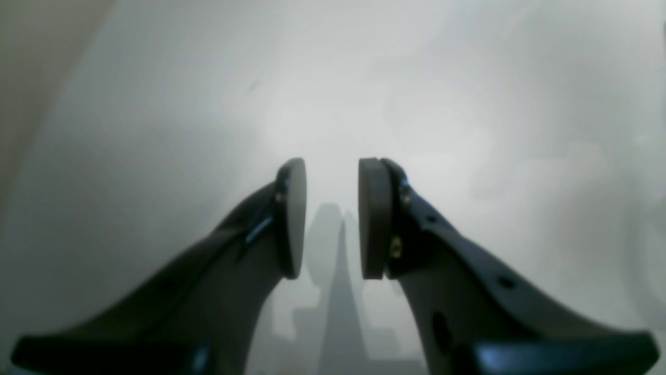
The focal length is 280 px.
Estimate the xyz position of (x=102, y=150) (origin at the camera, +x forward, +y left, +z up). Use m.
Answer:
(0.186, 0.157, 0.027)

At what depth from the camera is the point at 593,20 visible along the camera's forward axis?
16.4cm

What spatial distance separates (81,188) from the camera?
0.186 m

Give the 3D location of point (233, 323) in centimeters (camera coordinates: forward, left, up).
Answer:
(7.2, 2.7, -3.4)

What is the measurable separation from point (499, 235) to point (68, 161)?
0.278m

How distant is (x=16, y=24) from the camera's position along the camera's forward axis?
0.191m

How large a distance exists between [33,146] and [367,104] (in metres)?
0.229

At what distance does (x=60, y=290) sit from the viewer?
18.1 centimetres

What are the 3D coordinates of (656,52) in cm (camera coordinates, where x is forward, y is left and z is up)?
(15.7, -18.2, 7.9)

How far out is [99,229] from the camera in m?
0.182

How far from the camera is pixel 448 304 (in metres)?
0.068

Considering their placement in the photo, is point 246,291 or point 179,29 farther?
point 179,29

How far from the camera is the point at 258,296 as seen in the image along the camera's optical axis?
0.087 m

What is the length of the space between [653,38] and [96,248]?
362 millimetres

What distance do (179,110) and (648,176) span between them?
280mm

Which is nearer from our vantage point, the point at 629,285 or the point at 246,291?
the point at 246,291

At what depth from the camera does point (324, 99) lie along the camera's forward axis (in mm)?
176

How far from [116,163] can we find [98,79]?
6.0 cm

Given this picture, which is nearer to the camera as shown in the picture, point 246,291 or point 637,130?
point 246,291

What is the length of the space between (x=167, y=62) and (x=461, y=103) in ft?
0.624

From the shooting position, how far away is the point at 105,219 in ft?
0.599
